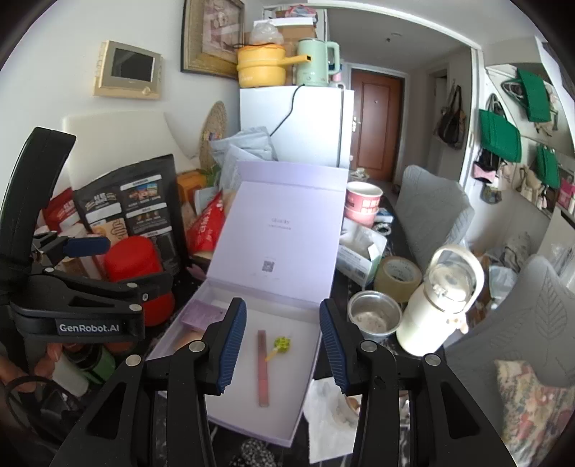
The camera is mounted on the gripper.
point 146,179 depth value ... 34.2 cm
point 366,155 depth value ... 337.4 cm
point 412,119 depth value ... 251.1 cm
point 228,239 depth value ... 41.1 cm
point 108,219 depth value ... 33.0 cm
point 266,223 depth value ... 41.1 cm
